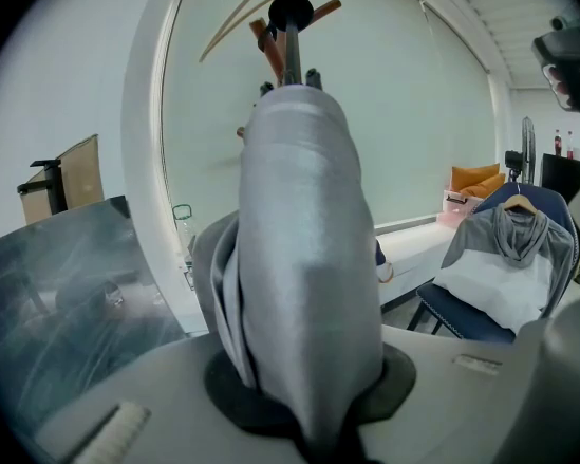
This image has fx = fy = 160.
shallower of the point at x=426, y=148 and the point at x=235, y=133:
The point at x=235, y=133.
the point at x=222, y=111 distance from lens:
49.6 cm.
the point at x=195, y=329 or the point at x=441, y=255 in front:
The point at x=195, y=329.
depth gap the point at x=398, y=295 vs the point at x=205, y=209:
16.6 cm.
3D distance between the point at x=195, y=329 and the point at x=235, y=133:
74.8 cm.
